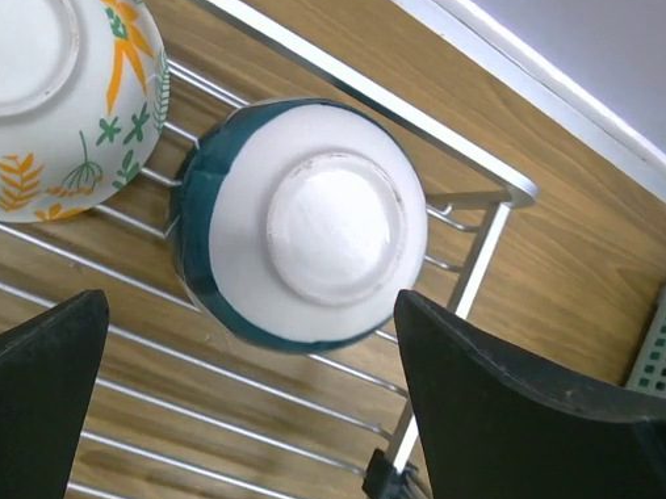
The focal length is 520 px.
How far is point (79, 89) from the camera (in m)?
0.17
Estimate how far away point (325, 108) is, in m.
0.20
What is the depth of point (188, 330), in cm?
28.3
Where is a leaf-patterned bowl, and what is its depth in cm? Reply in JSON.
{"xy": [9, 72], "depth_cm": 16.5}
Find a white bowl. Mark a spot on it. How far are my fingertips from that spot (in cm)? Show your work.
Where the fingertips would meet: at (249, 304), depth ≈ 14.9 cm
White bowl: at (301, 230), depth ≈ 18.6 cm
Forward = object depth − fingertip depth = 18.6 − 14.9 = 3.7 cm
Right of the fingertips ≈ 1.7 cm
Down from the fingertips ≈ -2.2 cm
Straight-line distance = √(forward² + right² + down²) = √(3.7² + 1.7² + (-2.2)²) = 4.6 cm
